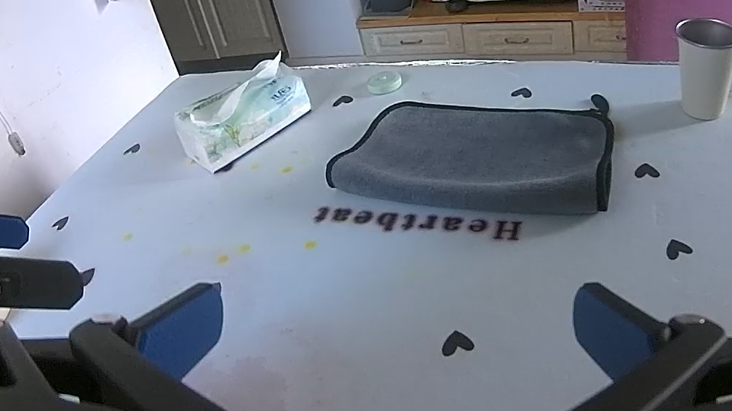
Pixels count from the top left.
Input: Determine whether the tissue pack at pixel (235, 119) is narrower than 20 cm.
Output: yes
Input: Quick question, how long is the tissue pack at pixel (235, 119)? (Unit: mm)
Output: It's about 192 mm long.
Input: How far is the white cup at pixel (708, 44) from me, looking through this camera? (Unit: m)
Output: 0.575 m from the camera.
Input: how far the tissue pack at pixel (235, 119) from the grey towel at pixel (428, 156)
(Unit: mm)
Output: roughly 269 mm
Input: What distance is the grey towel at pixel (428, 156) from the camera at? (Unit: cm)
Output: Estimated at 61.6 cm.
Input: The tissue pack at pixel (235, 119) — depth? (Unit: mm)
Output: Somewhere near 696 mm.
